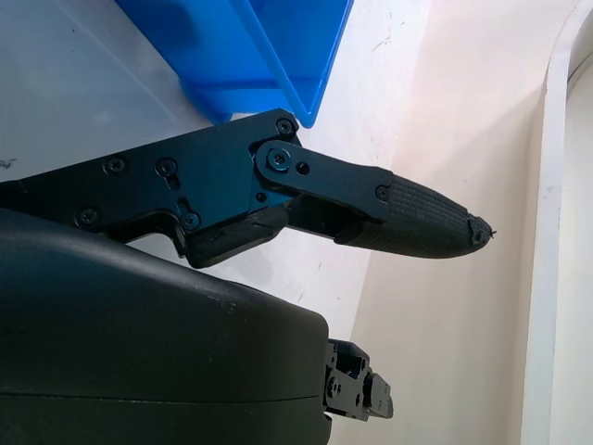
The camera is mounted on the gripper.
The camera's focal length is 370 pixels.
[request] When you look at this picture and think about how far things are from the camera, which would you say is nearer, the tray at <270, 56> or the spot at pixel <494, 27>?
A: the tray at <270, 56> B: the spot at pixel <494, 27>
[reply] A
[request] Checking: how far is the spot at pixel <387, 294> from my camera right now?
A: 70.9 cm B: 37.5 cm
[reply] A
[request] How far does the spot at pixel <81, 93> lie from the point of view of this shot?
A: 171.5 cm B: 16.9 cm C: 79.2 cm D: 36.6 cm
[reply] B
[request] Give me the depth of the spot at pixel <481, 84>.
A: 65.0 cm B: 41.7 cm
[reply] A
